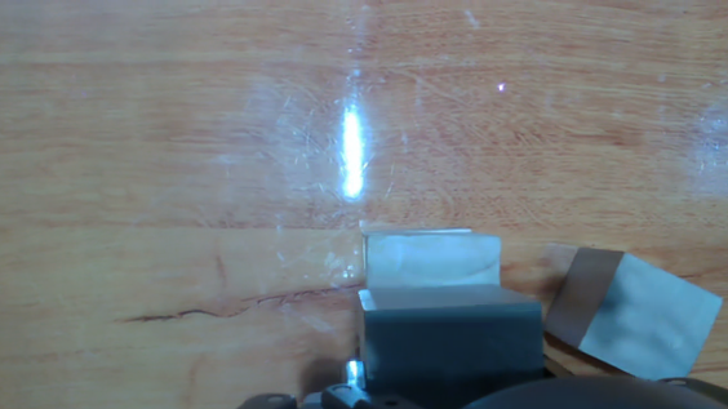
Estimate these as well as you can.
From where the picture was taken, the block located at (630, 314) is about 30.9 cm away.
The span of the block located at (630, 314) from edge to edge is 5.6 cm.
